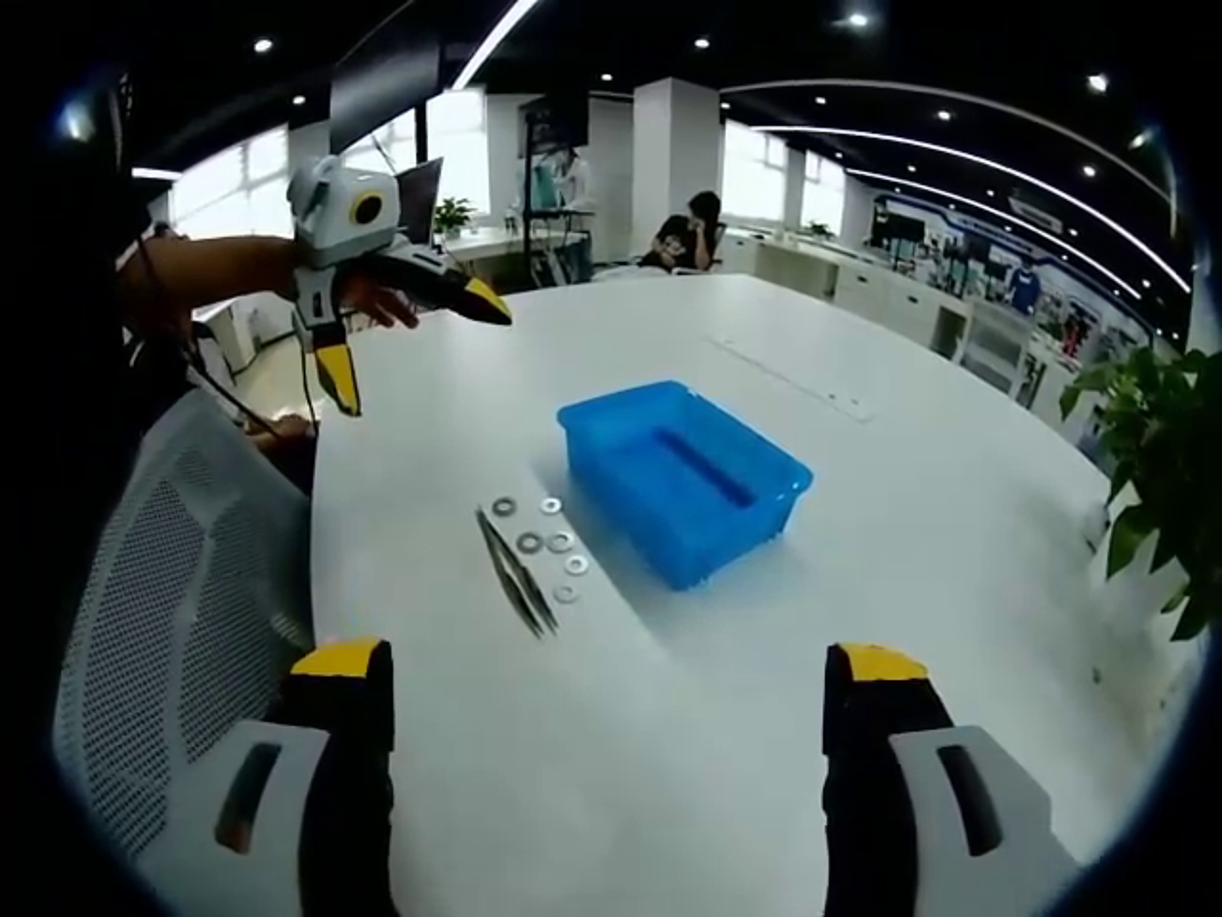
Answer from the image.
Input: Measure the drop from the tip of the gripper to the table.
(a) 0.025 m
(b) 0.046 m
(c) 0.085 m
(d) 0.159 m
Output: c
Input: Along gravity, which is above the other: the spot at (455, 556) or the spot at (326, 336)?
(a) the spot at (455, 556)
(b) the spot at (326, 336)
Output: b
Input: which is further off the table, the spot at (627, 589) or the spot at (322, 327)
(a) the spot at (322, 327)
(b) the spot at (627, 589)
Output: a
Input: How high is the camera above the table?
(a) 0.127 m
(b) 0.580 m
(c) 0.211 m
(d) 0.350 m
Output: c
